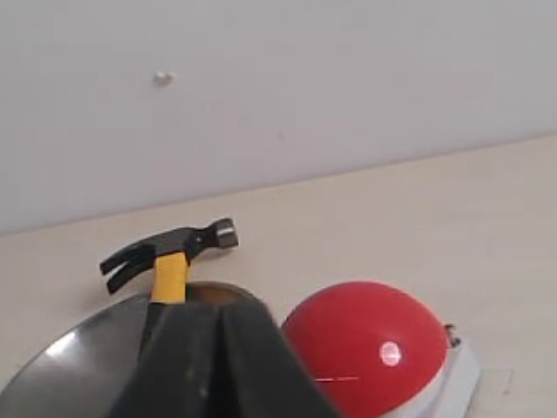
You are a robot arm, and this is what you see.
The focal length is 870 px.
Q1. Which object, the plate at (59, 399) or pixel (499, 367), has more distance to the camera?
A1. Ranking the plate at (59, 399) and pixel (499, 367) by depth, the farther comes out as the plate at (59, 399).

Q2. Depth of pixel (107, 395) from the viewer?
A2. From where the picture was taken, pixel (107, 395) is about 0.573 m away.

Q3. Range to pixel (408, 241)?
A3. Measured from the camera, pixel (408, 241) is 0.614 m away.

